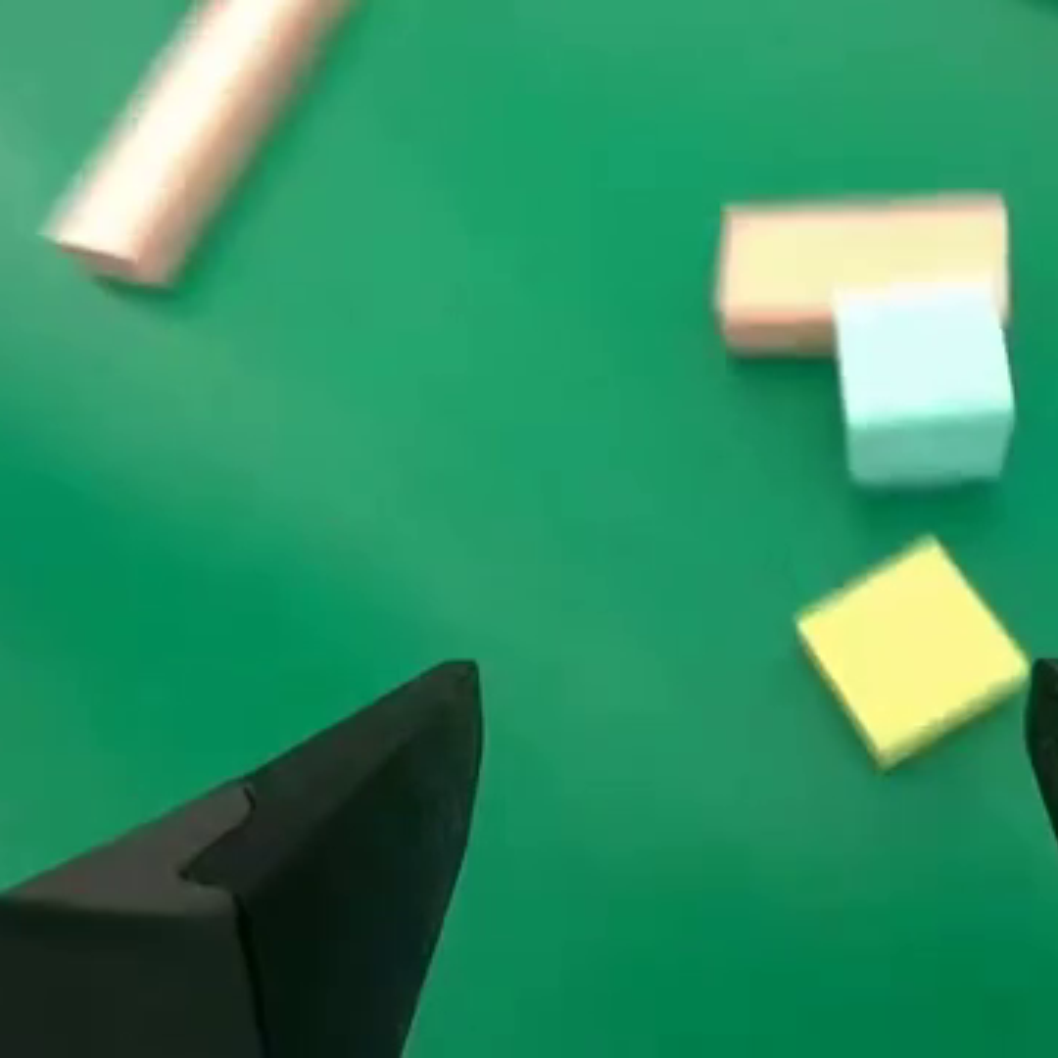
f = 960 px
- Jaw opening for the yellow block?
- In reality, the yellow block is 1.2 inches wide.
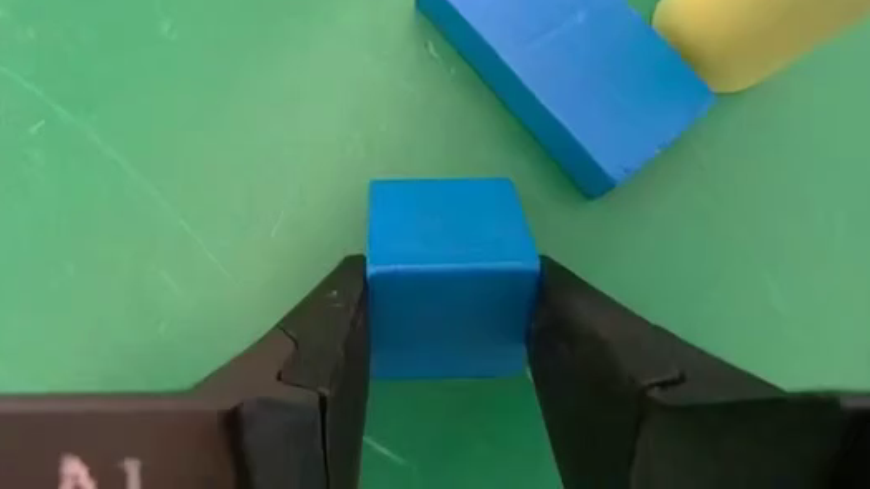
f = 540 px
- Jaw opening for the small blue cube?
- In reality, the small blue cube is 1.2 inches wide.
